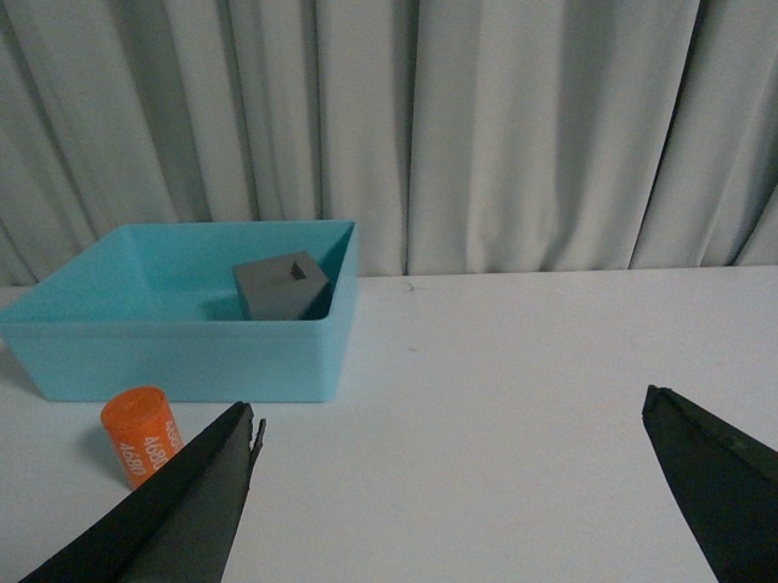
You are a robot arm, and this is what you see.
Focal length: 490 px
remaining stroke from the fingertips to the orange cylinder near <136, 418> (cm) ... 18.9
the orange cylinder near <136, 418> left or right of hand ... left
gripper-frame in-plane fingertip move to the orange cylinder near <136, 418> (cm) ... 19.7 to the left, then 18.8 down
